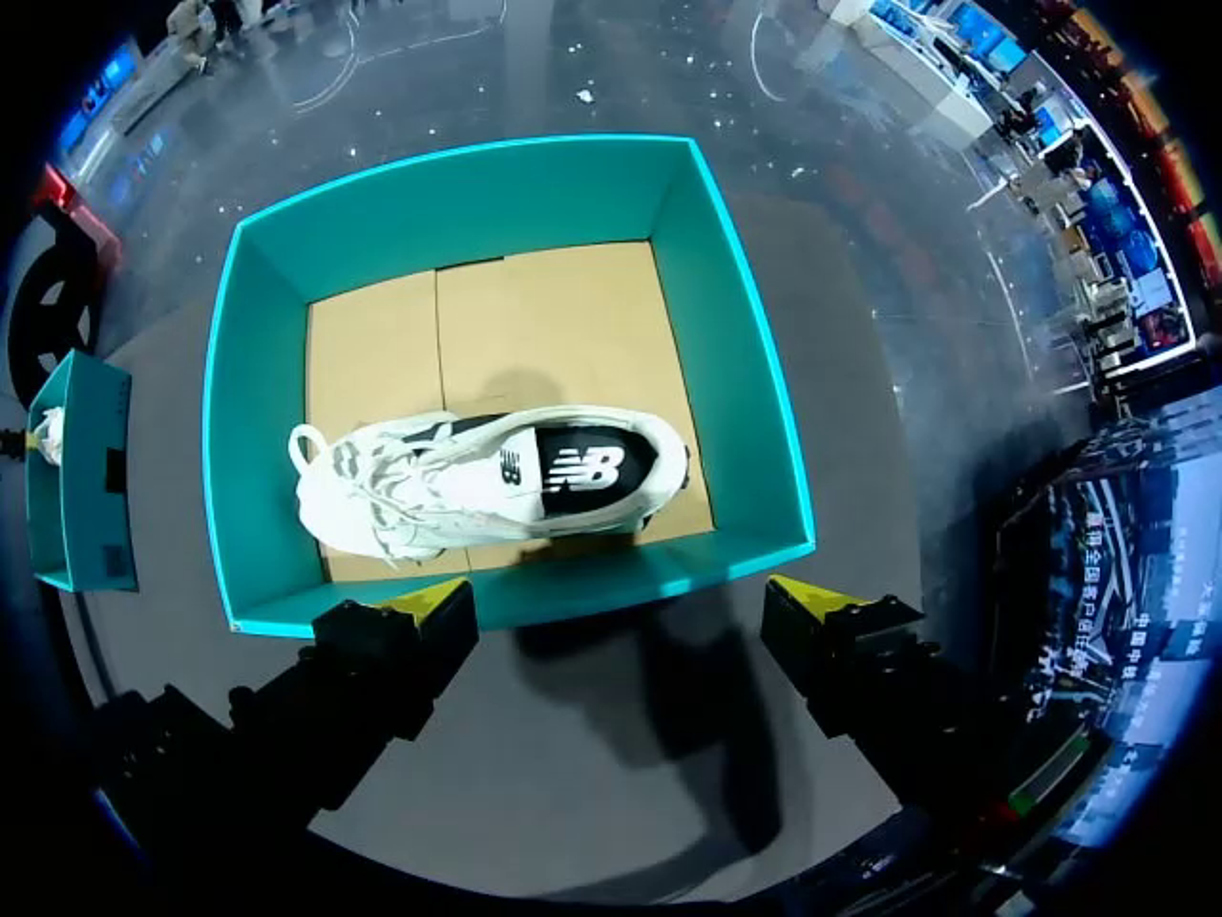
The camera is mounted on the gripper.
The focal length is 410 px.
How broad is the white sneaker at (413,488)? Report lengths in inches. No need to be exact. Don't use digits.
Three inches.
